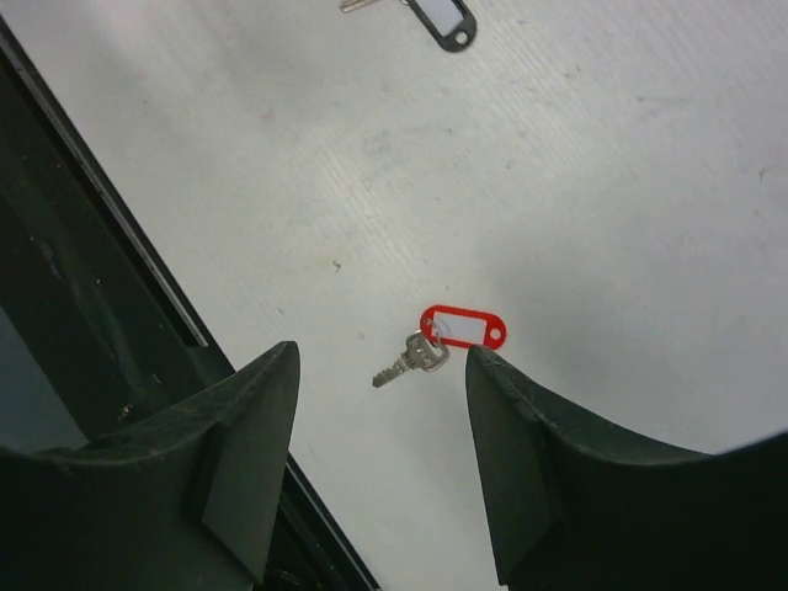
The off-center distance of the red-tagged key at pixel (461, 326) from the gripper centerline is 4.3 cm to the right.
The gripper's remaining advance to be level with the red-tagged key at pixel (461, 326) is 8.3 cm.
